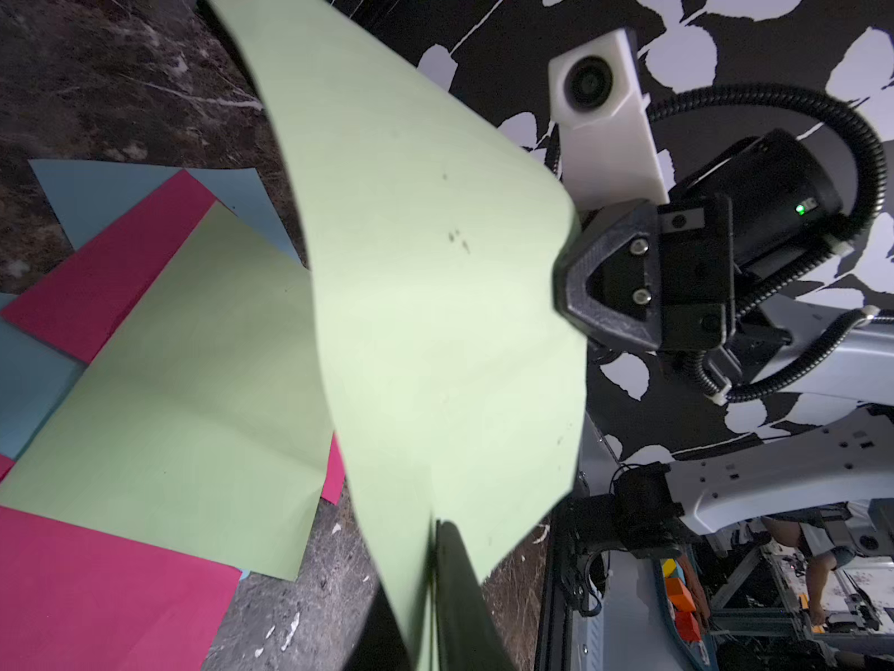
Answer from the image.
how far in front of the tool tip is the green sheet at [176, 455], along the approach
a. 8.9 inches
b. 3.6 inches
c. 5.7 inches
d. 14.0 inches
b

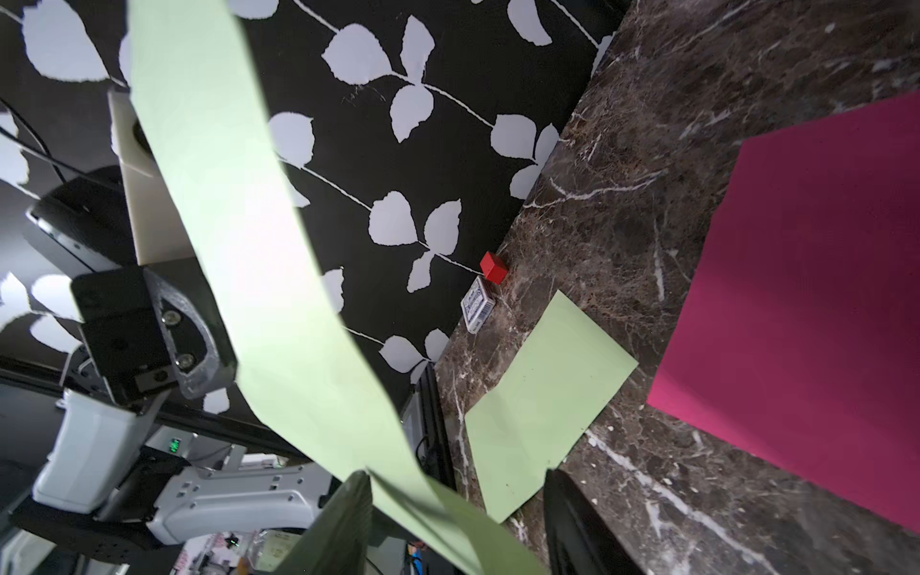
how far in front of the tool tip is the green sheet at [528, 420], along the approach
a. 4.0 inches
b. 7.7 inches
b

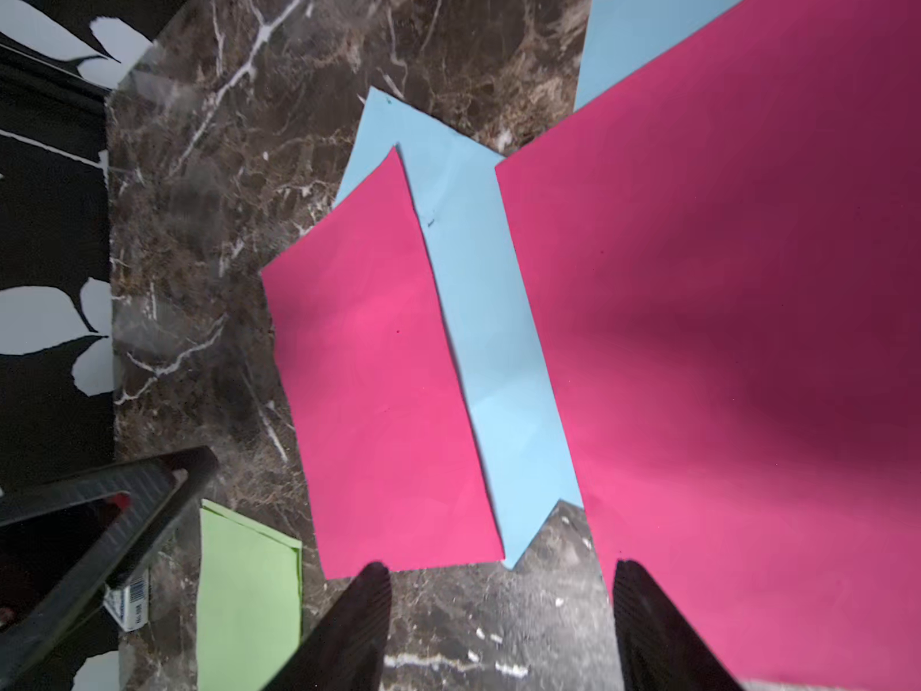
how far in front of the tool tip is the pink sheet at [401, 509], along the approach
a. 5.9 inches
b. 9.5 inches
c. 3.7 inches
c

